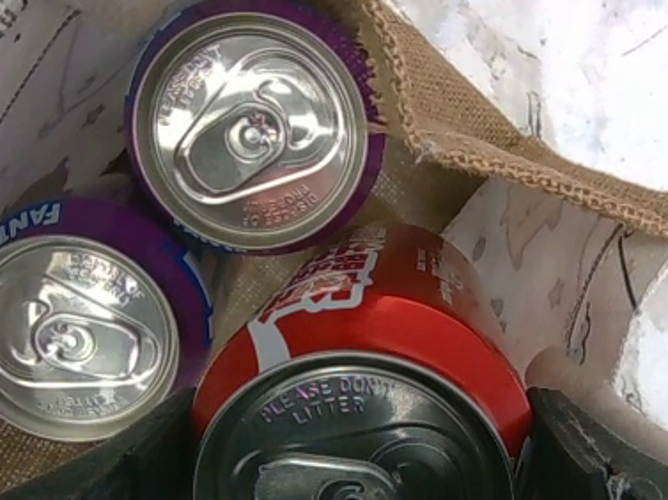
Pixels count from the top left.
3D dist the surface at (34, 419) to the surface at (585, 224) ... 149 mm
the surface at (268, 109) z-depth ... 166 mm
3D dist the surface at (302, 29) to the surface at (268, 109) ... 19 mm
depth of the surface at (390, 474) ... 110 mm
straight-line distance the surface at (247, 211) to the surface at (390, 474) ... 82 mm
sensor-to-surface at (585, 224) distance ... 175 mm
the surface at (247, 211) depth from viewpoint ... 172 mm
